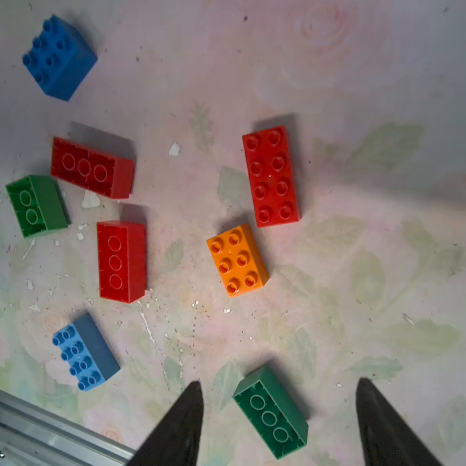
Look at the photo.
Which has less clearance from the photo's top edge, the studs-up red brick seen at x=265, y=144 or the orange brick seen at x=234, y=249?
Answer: the studs-up red brick
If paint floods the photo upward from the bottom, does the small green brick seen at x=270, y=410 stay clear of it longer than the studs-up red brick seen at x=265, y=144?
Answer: no
